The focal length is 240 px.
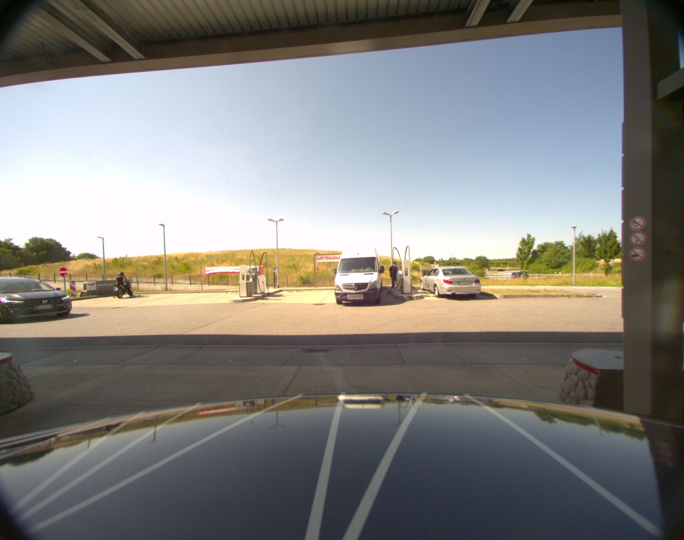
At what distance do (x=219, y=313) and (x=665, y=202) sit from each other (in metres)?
11.1

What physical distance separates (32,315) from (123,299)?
25.6ft

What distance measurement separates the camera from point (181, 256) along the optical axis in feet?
165

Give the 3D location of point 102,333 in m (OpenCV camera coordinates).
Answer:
(-7.13, 1.79, 7.11)

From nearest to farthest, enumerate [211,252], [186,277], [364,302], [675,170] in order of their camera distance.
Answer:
[675,170]
[364,302]
[186,277]
[211,252]

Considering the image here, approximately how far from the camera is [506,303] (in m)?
10.2

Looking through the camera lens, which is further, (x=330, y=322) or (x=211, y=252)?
(x=211, y=252)

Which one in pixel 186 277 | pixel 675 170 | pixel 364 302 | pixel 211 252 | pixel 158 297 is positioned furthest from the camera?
pixel 211 252

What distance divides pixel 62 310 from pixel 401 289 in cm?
1409

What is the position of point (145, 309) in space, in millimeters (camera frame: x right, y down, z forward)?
(-9629, 1781, 11703)

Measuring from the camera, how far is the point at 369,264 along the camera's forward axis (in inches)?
470

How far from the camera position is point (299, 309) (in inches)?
406

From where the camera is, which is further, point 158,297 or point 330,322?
point 158,297

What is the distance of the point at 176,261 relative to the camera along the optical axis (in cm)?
4550

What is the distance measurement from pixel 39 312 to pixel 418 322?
13.3m

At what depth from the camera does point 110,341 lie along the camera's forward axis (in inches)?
242

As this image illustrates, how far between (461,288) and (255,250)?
189 feet

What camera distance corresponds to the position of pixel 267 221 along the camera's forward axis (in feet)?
55.9

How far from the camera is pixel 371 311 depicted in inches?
363

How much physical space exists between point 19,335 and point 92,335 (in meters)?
2.16

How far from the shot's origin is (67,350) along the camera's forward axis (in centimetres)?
552

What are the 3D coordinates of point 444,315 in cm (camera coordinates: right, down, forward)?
(342, 144, 813)
